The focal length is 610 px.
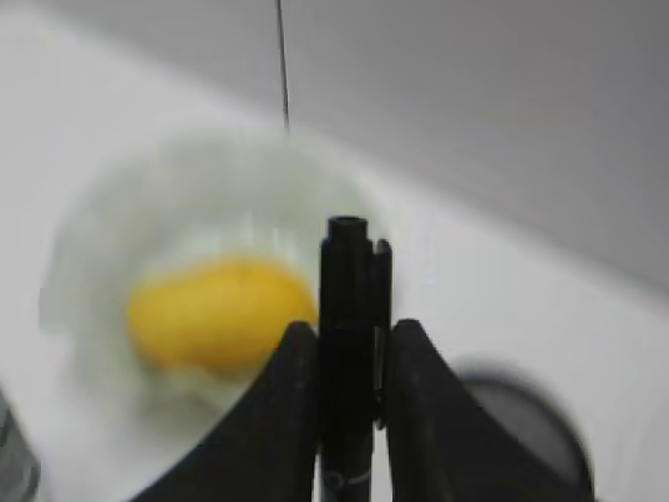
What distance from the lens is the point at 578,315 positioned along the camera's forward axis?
510 mm

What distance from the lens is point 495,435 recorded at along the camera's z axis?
0.263 feet

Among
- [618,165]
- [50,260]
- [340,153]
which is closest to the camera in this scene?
[618,165]

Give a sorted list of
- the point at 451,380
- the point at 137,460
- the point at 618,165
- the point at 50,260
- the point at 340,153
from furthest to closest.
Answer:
1. the point at 340,153
2. the point at 50,260
3. the point at 618,165
4. the point at 137,460
5. the point at 451,380

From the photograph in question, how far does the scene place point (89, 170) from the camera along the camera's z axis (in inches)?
25.19

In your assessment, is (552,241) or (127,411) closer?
(127,411)

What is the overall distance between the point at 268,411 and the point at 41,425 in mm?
405

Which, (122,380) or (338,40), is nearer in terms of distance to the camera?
(122,380)

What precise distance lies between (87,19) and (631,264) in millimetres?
733

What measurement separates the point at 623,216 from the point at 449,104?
0.174 m

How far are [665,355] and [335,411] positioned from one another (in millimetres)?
456

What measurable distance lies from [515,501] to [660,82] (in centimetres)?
43.0

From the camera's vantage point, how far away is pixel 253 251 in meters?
0.557

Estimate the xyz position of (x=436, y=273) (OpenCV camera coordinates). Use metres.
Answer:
(0.091, 0.020, 0.542)

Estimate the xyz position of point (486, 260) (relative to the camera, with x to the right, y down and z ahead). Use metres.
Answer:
(0.139, 0.009, 0.555)

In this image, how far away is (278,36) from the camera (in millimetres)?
623

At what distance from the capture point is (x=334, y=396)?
0.373ft

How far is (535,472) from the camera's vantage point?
7.2cm

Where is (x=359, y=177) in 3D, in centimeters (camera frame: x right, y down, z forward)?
(2.6, -7.7, 63.5)

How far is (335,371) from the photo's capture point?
0.112 metres

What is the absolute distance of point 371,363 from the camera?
0.113 metres

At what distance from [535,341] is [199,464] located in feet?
1.485

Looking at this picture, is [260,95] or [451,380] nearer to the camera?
[451,380]
